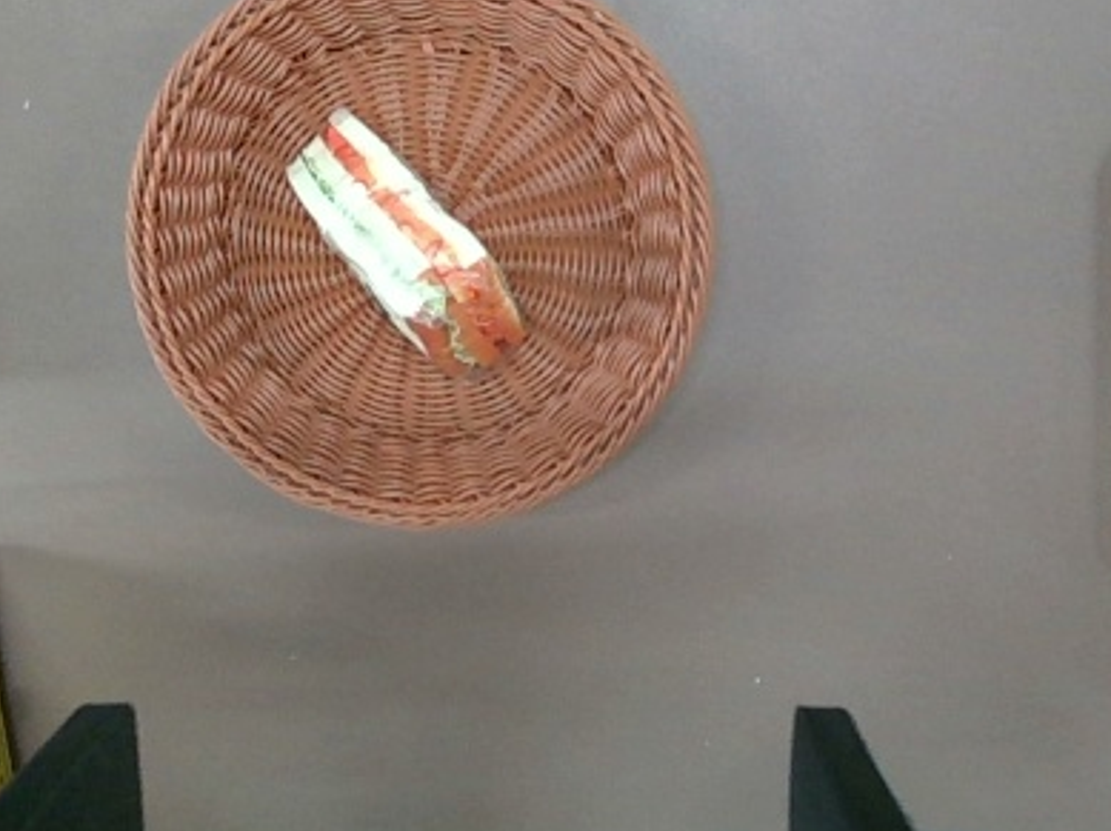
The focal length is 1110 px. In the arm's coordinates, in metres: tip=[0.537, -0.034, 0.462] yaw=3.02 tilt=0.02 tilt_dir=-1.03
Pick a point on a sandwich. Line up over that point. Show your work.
Sandwich: at (401, 235)
Spot straight below the gripper: (540, 342)
Error right in the image ≈ -0.060 m
Error up in the image ≈ 0.062 m
Image right, in the arm's axes = (cos(yaw), sin(yaw)) = (cos(3.02), sin(3.02)) = (-0.993, 0.121)
Image up, in the arm's axes = (-sin(yaw), cos(yaw)) = (-0.121, -0.993)
Move = error right × image right + error up × image up = -0.060 × (-0.993, 0.121) + 0.062 × (-0.121, -0.993) = (0.052, -0.069) m
New position = tip + move = (0.537, -0.034) + (0.052, -0.069) = (0.589, -0.103) m
Length of the move = √(0.052² + (-0.069)²) = 0.086 m
Lined up before the move (within 0.02 m)? 0.086 ≥ 0.02, so no
